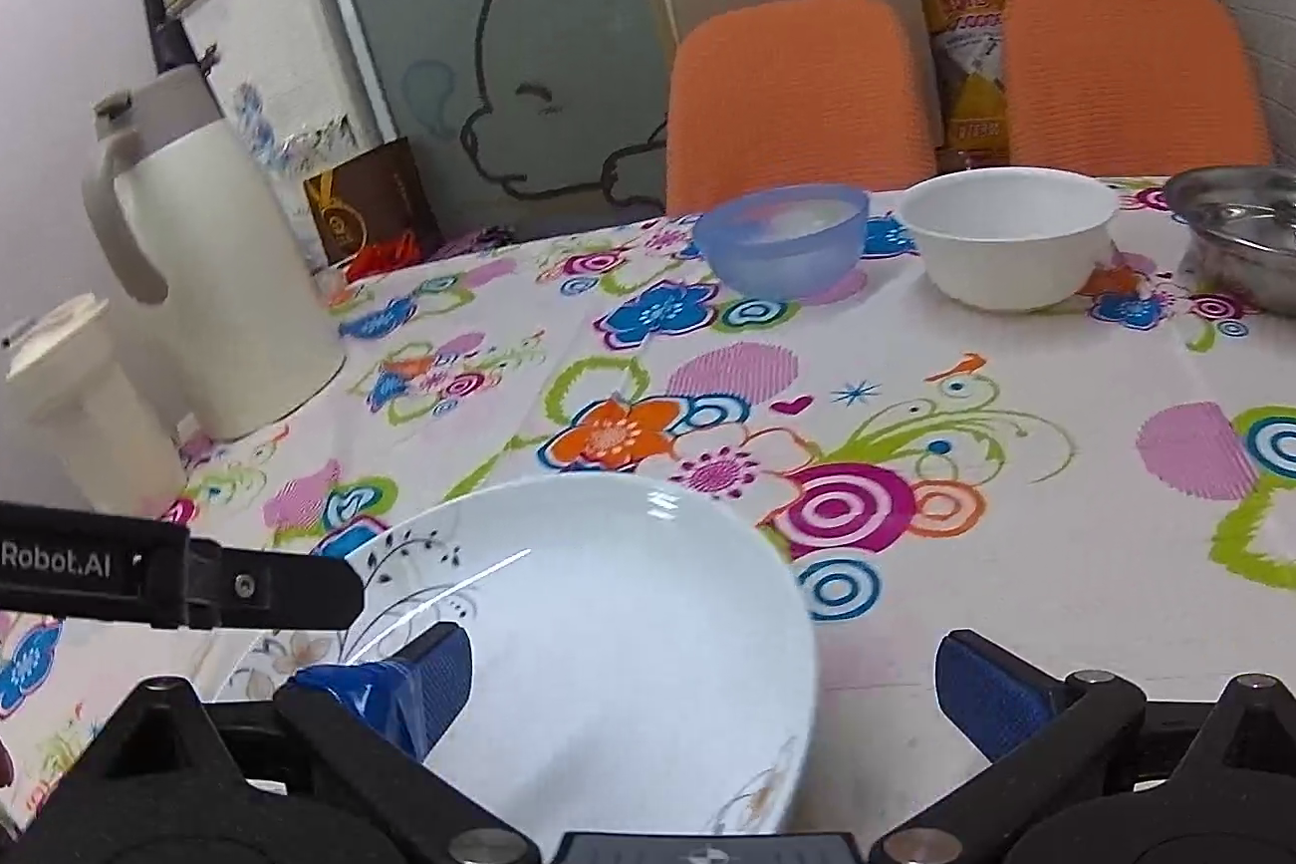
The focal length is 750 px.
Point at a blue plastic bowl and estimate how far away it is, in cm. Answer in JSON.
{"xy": [791, 241], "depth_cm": 36.1}
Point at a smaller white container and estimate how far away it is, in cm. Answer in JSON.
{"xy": [72, 390], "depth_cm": 31.9}
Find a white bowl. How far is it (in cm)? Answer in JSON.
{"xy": [996, 246], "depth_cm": 29.8}
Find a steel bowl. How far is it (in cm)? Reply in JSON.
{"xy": [1278, 228], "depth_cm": 30.7}
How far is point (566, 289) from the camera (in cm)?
50.3
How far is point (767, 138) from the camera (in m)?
0.922
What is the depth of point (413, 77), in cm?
154.2
